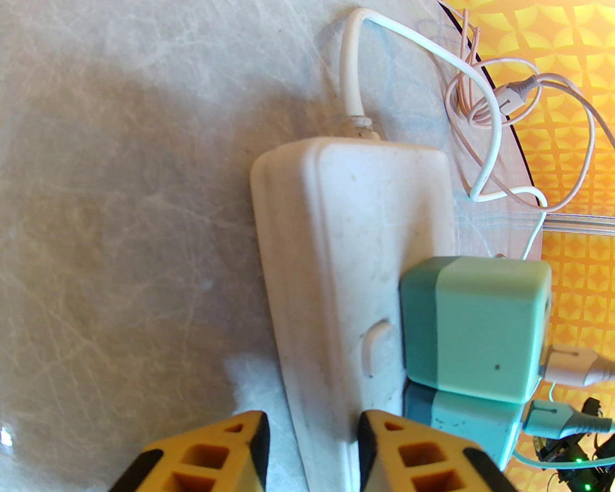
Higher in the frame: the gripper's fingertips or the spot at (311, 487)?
The gripper's fingertips.

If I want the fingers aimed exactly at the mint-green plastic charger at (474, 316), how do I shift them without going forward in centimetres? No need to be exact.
5 cm to the right / 3 cm up.

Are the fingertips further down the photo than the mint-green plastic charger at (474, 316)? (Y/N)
Y.

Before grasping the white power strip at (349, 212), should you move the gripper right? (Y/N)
Y.

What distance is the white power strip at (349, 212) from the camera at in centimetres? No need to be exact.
8 cm.

